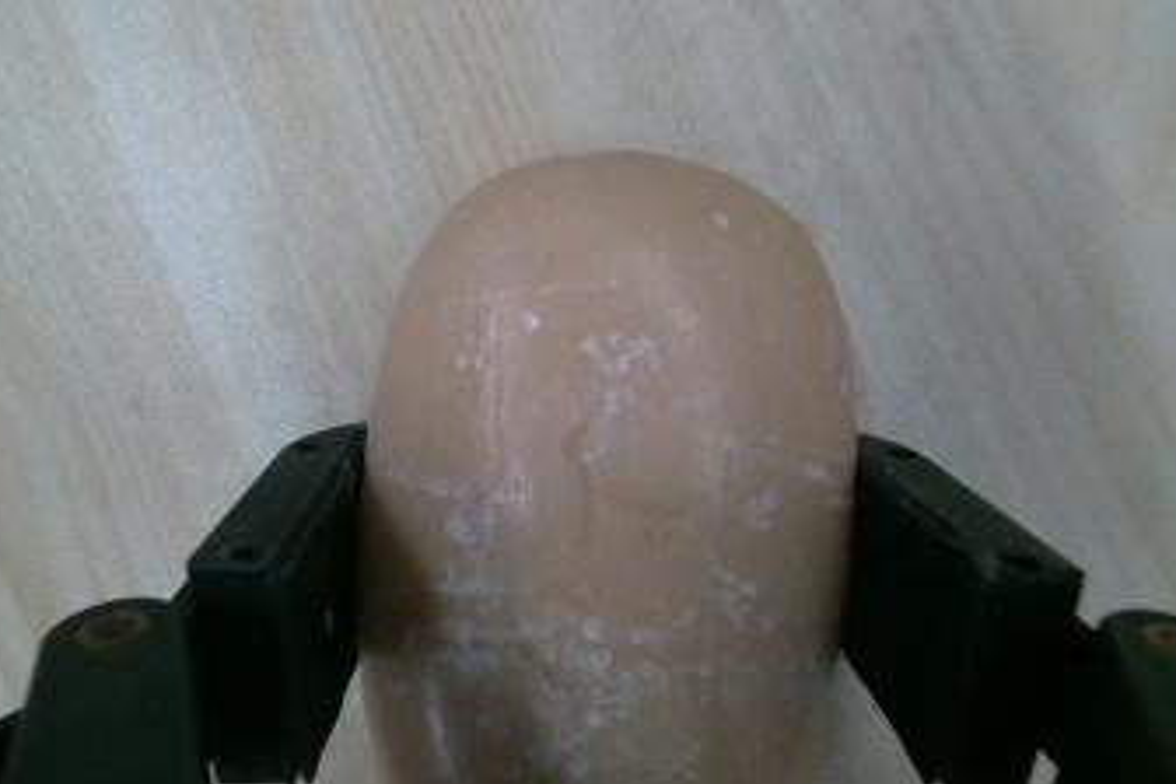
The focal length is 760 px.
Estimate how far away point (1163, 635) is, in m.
0.064
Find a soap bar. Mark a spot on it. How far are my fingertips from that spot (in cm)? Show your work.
Where the fingertips would meet: pixel (576, 478), depth ≈ 11.2 cm
Soap bar: pixel (607, 474), depth ≈ 7.1 cm
Forward = object depth - fingertip depth = 7.1 - 11.2 = -4.1 cm
Right of the fingertips ≈ 0.0 cm
Down from the fingertips ≈ -0.3 cm
Total distance = sqrt(forward^2 + right^2 + down^2) = sqrt((-4.1)^2 + 0.0^2 + (-0.3)^2) = 4.1 cm
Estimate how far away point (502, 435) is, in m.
0.072
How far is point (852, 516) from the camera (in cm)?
8.3
